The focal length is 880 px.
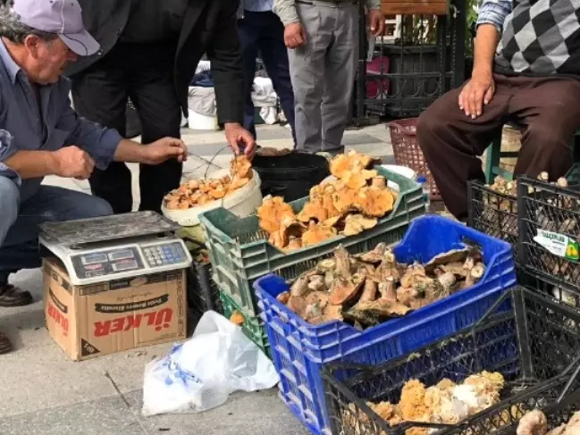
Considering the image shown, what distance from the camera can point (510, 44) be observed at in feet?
13.0

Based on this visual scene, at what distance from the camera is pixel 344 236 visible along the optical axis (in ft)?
10.8

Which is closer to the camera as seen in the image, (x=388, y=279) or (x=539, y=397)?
(x=539, y=397)

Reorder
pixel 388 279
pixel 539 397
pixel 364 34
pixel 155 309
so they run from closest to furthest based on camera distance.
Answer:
1. pixel 539 397
2. pixel 388 279
3. pixel 155 309
4. pixel 364 34

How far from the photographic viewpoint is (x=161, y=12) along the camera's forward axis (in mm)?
4119

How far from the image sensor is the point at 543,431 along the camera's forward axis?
2303 mm

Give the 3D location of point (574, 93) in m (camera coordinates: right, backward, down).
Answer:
(1.22, -3.64, -0.53)

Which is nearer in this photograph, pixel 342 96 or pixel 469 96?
pixel 469 96

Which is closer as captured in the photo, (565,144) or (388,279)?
(388,279)

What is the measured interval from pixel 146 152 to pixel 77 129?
30 cm

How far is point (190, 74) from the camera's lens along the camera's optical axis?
4.48 meters

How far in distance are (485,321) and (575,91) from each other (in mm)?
1355

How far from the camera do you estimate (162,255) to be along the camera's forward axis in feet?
11.6

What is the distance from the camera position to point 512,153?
174 inches

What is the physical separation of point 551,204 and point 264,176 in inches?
67.7

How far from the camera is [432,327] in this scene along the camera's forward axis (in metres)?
2.75

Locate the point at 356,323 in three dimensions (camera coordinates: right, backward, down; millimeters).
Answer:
(205, -2718, 325)

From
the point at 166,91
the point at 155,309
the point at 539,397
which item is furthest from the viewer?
the point at 166,91

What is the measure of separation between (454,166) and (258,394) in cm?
144

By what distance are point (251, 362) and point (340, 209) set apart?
0.65m

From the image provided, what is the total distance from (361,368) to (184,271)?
119 centimetres

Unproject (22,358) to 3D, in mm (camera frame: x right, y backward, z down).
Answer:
(-1009, -3529, 532)

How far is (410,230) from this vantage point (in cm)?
331
